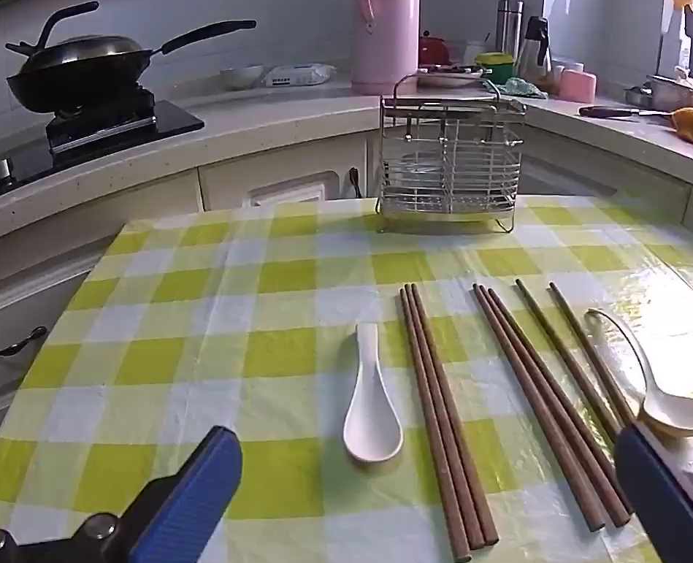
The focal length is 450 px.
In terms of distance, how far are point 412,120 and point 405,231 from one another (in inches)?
5.33

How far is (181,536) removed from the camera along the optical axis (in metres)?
0.079

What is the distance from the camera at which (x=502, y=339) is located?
1.112 feet

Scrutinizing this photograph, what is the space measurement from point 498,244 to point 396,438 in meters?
0.303

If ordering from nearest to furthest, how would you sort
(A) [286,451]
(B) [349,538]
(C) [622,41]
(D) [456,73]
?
(B) [349,538] → (A) [286,451] → (D) [456,73] → (C) [622,41]

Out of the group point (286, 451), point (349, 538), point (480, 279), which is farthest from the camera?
point (480, 279)

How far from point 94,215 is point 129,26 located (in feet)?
2.212

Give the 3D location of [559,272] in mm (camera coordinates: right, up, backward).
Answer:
(221, 12, -432)

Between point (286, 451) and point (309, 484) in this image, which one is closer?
point (309, 484)

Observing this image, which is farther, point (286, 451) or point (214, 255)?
point (214, 255)

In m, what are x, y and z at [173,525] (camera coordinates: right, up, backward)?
(-0.037, -0.048, -0.077)

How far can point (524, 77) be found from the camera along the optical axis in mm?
903

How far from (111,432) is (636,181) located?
79.0 centimetres

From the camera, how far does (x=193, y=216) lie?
0.596m

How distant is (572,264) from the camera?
1.457ft

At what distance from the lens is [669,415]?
244 millimetres

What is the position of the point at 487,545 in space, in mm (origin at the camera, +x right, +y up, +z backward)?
(70, -140, -200)

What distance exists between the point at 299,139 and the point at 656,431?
23.74 inches

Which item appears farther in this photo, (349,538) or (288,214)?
(288,214)

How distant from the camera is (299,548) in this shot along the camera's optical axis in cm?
21.2

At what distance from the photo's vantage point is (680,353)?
308mm

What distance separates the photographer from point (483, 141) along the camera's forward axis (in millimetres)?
454

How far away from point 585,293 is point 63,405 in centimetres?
48.3
